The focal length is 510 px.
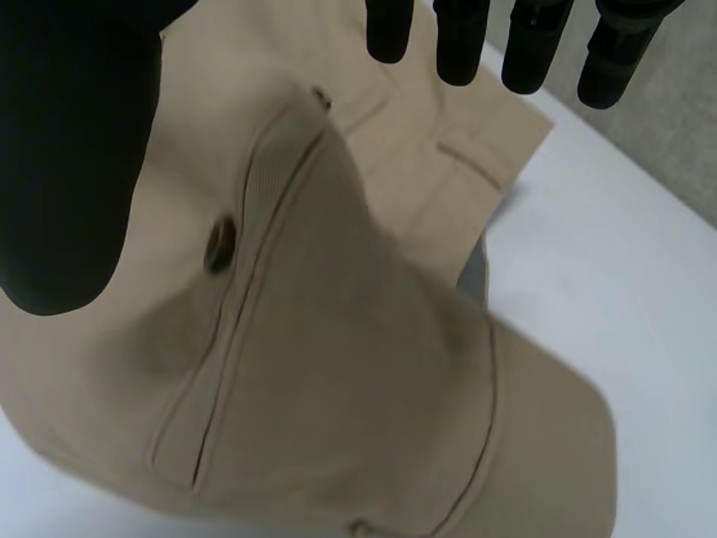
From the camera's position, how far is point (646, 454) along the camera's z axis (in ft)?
0.851

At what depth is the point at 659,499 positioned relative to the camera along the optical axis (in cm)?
24.2

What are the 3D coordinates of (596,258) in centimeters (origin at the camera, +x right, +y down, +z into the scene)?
(18.1, -0.8, 38.5)

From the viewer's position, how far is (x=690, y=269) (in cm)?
44.8

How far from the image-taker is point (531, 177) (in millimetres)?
436

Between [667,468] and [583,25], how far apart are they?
553 millimetres

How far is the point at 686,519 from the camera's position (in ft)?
0.789

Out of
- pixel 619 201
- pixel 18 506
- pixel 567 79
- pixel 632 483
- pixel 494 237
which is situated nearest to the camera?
pixel 18 506

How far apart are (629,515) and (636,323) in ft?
0.498

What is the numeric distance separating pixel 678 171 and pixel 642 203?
11.3 cm

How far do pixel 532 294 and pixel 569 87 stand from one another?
445 mm

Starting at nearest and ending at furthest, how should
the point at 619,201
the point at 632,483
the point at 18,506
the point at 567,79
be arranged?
the point at 18,506
the point at 632,483
the point at 619,201
the point at 567,79

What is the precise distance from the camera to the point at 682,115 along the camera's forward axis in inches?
22.31

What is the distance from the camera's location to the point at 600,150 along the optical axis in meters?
0.582

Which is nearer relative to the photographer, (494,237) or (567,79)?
(494,237)

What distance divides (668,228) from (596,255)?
17.2cm

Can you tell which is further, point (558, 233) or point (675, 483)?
point (558, 233)

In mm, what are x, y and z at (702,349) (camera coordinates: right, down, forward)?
(244, 57, 357)

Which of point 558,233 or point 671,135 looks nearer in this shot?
point 558,233

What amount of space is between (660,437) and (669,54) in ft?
1.565

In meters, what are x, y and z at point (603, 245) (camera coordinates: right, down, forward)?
(0.198, -0.019, 0.407)

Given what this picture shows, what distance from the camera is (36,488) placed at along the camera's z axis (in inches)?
7.66

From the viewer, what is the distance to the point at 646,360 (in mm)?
319
